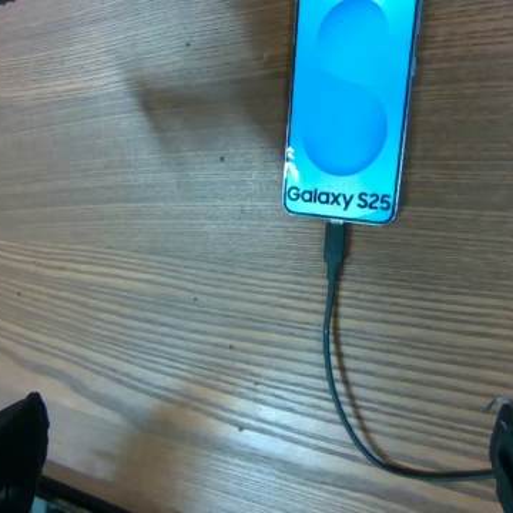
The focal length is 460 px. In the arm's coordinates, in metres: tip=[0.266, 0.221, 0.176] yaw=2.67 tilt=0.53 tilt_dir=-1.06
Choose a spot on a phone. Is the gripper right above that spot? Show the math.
Phone: at (355, 34)
Spot straight below the gripper: (415, 275)
Error right in the picture ≈ -0.037 m
Error up in the picture ≈ 0.132 m
Picture right, in the arm's axes = (cos(yaw), sin(yaw)) = (cos(2.67), sin(2.67)) = (-0.891, 0.454)
Picture up, in the arm's axes = (-sin(yaw), cos(yaw)) = (-0.454, -0.891)
Move = error right * picture right + error up * picture up = -0.037 * (-0.891, 0.454) + 0.132 * (-0.454, -0.891) = (-0.027, -0.134) m
New position = tip + move = (0.266, 0.221) + (-0.027, -0.134) = (0.239, 0.087) m
Length of the move = sqrt((-0.027)^2 + (-0.134)^2) = 0.137 m
Lined up (within 0.02 m)? 0.137 >= 0.02, so no
